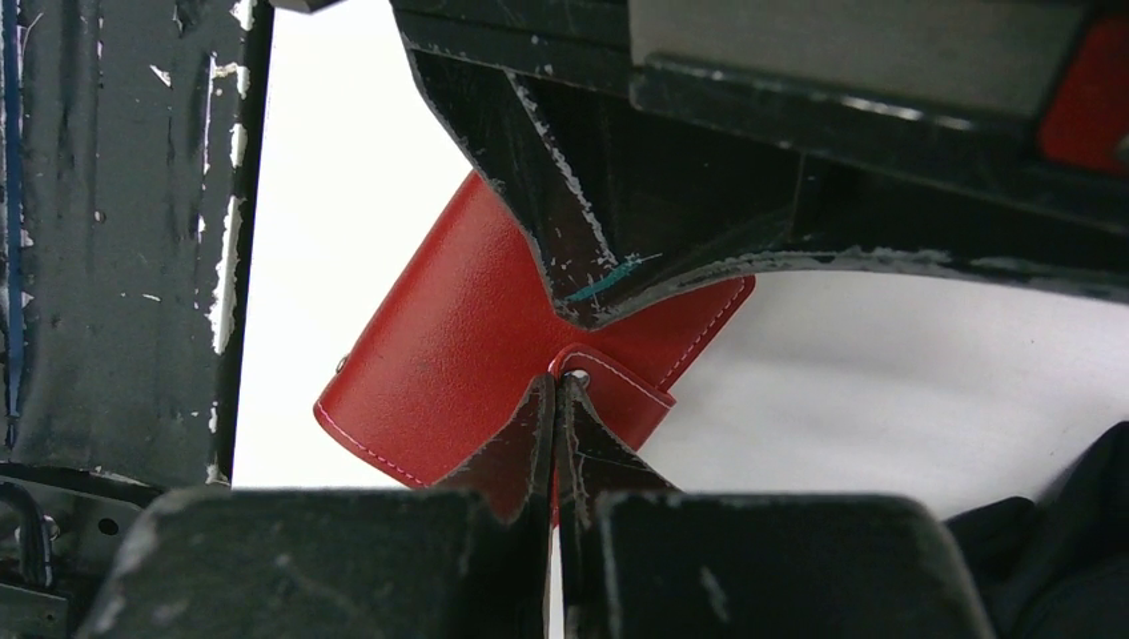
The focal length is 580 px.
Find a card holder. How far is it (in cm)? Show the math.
Position in the image: (463, 333)
Endpoints: (406, 268), (650, 430)
Size in pixels = √((650 - 406)² + (430 - 268)²) = 293 px
Physical size ≈ 7.8 cm
Distance = focal length × physical size / size in pixels = 580 × 7.8 / 293 = 15.4 cm
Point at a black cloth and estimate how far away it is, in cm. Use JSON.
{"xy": [1044, 551], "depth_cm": 16.8}
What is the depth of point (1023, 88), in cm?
3.1
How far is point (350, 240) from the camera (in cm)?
16.3
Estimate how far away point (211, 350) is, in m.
0.172
